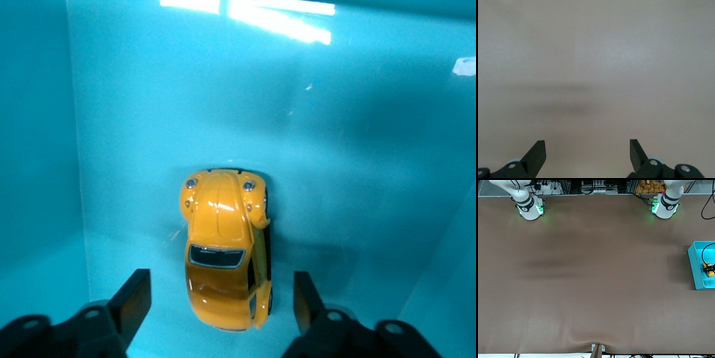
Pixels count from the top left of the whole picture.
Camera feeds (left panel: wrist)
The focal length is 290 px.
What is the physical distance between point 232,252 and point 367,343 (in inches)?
2.67

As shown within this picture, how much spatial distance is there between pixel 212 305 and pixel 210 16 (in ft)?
0.47

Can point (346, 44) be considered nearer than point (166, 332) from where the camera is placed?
Yes

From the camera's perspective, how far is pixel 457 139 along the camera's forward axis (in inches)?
5.08

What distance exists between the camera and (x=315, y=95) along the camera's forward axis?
0.448 feet

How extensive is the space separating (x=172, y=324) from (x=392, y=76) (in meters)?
0.22

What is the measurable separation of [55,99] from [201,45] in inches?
3.40

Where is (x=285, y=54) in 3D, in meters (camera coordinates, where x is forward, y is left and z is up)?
(0.132, -0.021, 0.059)

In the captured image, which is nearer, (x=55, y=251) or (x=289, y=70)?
(x=289, y=70)

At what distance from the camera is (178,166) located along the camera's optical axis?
6.59 inches

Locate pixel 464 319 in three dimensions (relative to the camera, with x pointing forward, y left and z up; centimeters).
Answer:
(12.8, -10.0, -6.1)

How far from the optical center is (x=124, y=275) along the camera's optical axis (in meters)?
0.21

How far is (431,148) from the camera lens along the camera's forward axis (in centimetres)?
13.3

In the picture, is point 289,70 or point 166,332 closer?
point 289,70

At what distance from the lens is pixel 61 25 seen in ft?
0.49

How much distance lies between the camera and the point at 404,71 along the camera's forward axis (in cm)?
12.4

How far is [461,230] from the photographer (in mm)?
138
